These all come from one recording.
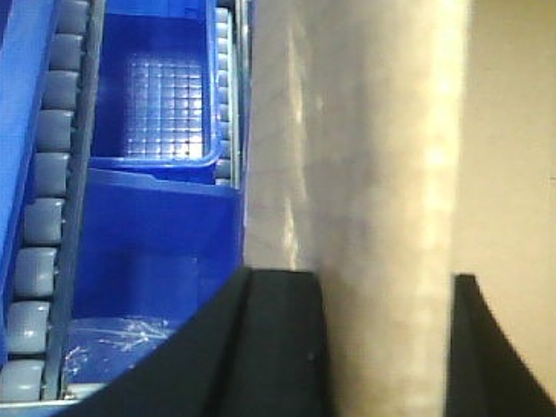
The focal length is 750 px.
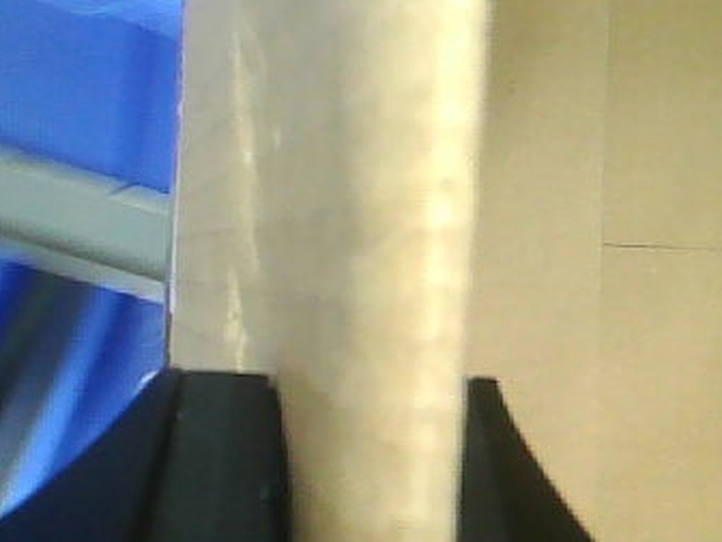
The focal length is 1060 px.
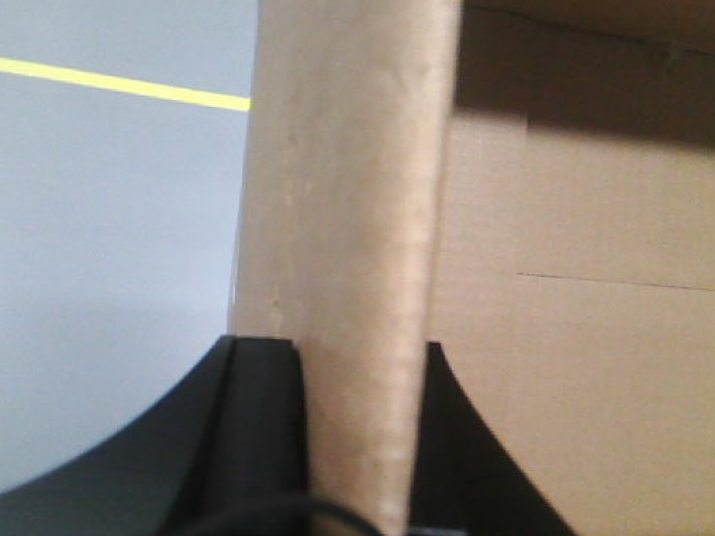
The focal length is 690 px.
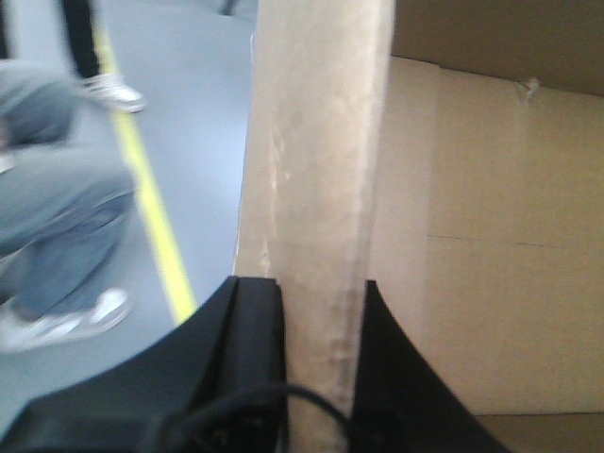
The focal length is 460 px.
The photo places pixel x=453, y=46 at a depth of 0.306 m.
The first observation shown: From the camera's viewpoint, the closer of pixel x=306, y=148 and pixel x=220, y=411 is pixel x=220, y=411.
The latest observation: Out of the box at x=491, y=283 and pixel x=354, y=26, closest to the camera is pixel x=354, y=26.
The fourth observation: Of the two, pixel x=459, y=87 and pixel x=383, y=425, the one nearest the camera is pixel x=383, y=425.
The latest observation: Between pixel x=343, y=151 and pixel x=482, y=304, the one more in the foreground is pixel x=343, y=151.
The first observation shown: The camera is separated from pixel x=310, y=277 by 0.113 m.
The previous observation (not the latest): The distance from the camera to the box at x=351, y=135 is 0.095 m.
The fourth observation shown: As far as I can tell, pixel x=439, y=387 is 0.075 m from the camera.
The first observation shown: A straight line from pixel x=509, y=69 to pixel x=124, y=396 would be 0.295 m long.
